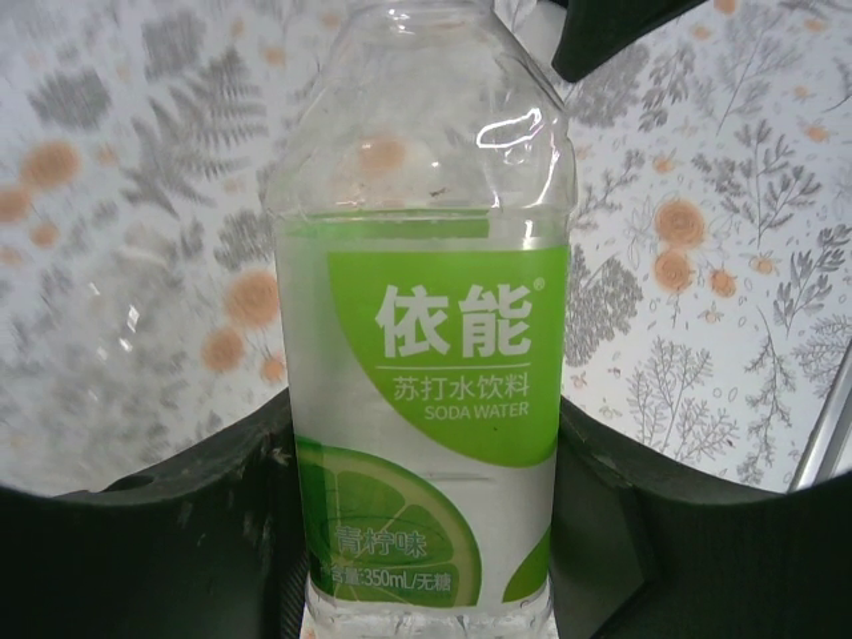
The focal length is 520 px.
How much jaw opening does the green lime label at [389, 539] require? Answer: 33mm.
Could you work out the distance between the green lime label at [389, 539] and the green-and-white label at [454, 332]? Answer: 43mm.
